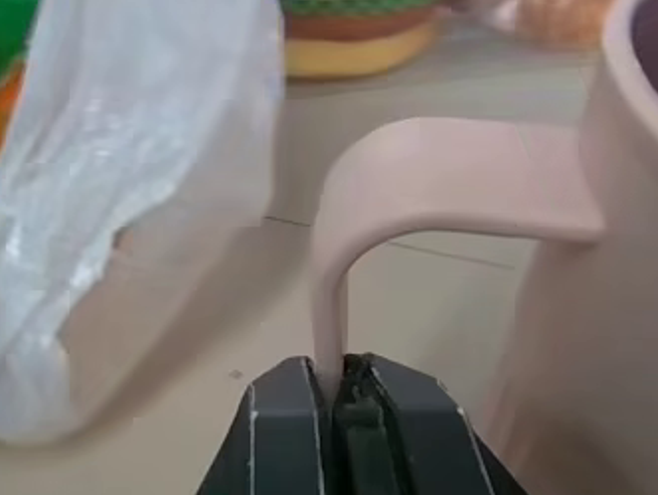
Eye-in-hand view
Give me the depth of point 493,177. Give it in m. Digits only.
0.085
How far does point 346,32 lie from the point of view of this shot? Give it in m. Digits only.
0.279
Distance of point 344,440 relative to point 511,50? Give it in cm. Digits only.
25.6
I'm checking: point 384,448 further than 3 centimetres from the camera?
yes
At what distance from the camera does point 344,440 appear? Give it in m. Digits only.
0.071
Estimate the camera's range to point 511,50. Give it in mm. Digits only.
303
